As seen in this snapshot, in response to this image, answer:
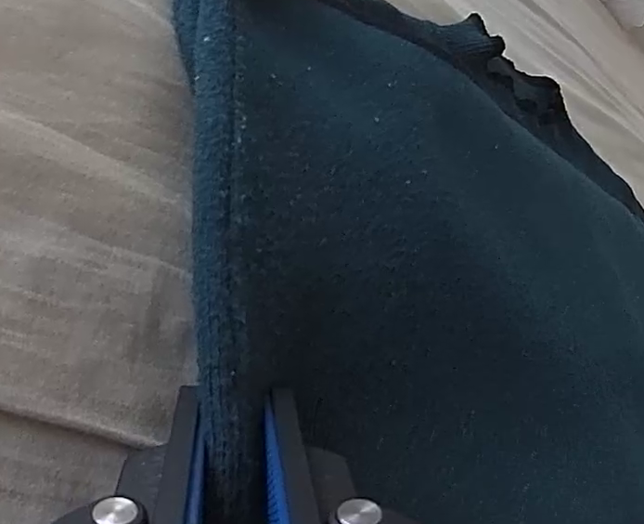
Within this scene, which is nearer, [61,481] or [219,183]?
[61,481]

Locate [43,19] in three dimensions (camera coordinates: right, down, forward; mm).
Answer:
(-82, -75, 146)

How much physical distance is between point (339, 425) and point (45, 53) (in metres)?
0.130

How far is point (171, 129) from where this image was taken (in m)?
0.159

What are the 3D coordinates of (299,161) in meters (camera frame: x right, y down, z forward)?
(-0.006, -0.029, 0.164)

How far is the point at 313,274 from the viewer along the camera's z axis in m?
0.148

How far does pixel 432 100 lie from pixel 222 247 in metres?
0.143

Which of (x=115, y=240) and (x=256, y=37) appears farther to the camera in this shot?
(x=256, y=37)

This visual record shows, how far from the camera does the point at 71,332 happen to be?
113mm

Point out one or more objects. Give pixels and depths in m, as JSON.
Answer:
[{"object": "dark teal knitted garment", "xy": [415, 264], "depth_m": 0.178}]

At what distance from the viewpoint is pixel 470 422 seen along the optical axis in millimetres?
169

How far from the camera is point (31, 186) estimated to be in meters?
0.121

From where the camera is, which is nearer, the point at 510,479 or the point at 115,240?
the point at 115,240

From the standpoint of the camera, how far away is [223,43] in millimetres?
170

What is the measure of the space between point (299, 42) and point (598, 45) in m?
0.811

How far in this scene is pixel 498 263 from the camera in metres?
0.209

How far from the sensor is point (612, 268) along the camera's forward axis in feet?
0.964

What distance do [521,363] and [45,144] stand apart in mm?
170
